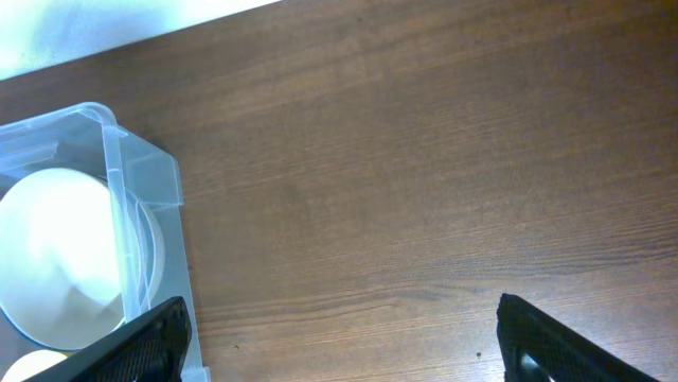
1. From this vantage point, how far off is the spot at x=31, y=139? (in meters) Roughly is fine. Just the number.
0.36
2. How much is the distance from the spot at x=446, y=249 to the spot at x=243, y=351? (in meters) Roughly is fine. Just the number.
0.27
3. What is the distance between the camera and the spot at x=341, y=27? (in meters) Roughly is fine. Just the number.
0.45
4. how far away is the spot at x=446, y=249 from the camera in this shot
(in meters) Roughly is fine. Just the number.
0.40
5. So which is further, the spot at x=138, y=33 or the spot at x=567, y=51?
spot at x=138, y=33
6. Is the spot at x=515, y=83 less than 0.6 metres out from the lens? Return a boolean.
true
